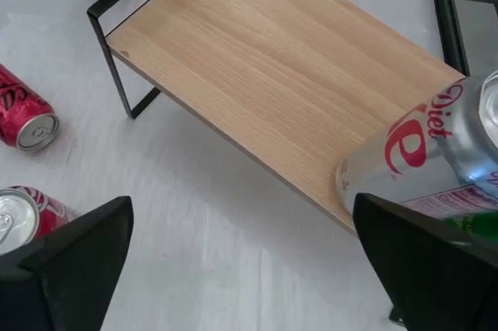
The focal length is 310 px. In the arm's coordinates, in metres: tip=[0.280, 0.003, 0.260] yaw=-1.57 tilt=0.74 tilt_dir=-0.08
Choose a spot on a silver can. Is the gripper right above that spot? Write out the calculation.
Silver can: pixel (442, 153)
Spot straight below the gripper: (209, 263)
Offset right in the image ≈ 0.095 m
Offset up in the image ≈ 0.033 m
Image right, in the arm's axes = (cos(yaw), sin(yaw)) = (cos(-1.57), sin(-1.57)) = (0.001, -1.000)
Image up, in the arm's axes = (-sin(yaw), cos(yaw)) = (1.000, 0.001)
Move = offset right · image right + offset up · image up = 0.095 · (0.001, -1.000) + 0.033 · (1.000, 0.001) = (0.033, -0.095) m
Goal = tip + move = (0.280, 0.003) + (0.033, -0.095) = (0.313, -0.092) m
Distance to move = √(0.033² + (-0.095)²) = 0.101 m
Lined up (within 0.02 m)? 0.101 ≥ 0.02, so no
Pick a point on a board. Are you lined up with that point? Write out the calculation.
Board: pixel (293, 77)
Spot straight below the gripper: (209, 263)
Offset right in the image ≈ 0.065 m
Offset up in the image ≈ 0.148 m
Image right, in the arm's axes = (cos(yaw), sin(yaw)) = (cos(-1.57), sin(-1.57)) = (0.001, -1.000)
Image up, in the arm's axes = (-sin(yaw), cos(yaw)) = (1.000, 0.001)
Move = offset right · image right + offset up · image up = 0.065 · (0.001, -1.000) + 0.148 · (1.000, 0.001) = (0.148, -0.065) m
Goal = tip + move = (0.280, 0.003) + (0.148, -0.065) = (0.428, -0.062) m
Distance to move = √(0.148² + (-0.065)²) = 0.162 m
Lined up (within 0.02 m)? 0.162 ≥ 0.02, so no
